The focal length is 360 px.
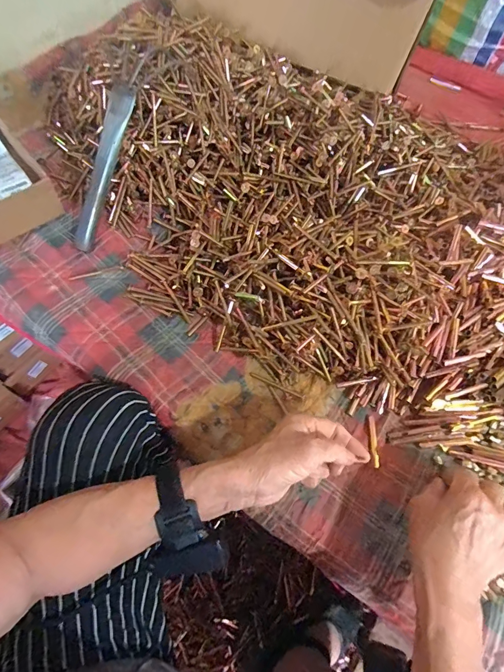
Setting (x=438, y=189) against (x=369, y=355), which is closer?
(x=369, y=355)

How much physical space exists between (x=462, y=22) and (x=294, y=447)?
0.888 m

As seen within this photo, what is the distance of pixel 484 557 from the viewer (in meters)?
0.299

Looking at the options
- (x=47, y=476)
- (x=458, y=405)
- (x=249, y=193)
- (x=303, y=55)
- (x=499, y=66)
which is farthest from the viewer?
(x=499, y=66)

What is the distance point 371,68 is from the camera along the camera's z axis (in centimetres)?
61.7

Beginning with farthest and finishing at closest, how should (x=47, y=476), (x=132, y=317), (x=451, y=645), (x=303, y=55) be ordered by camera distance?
(x=303, y=55) > (x=132, y=317) > (x=47, y=476) > (x=451, y=645)

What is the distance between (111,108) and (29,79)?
0.227 meters

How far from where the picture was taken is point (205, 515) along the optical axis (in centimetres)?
31.8

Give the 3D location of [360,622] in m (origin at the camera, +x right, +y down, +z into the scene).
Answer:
(0.191, 0.507, 0.636)

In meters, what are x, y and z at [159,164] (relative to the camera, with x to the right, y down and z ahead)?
(-0.141, -0.262, 0.548)

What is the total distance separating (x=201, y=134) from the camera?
1.814ft

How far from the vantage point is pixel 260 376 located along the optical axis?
448mm

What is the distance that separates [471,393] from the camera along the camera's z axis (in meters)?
0.415

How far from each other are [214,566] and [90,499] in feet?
1.563

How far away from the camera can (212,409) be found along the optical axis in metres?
0.421

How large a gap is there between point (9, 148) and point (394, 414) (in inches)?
26.77

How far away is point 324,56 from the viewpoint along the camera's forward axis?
641mm

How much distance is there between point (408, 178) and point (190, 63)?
1.219ft

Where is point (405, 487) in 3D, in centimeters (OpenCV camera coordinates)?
(16.6, 16.4, 39.0)

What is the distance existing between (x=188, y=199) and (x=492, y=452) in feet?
1.712

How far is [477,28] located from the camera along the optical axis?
0.681 m

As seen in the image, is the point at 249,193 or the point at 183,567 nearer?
the point at 249,193

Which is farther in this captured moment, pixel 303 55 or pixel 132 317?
pixel 303 55
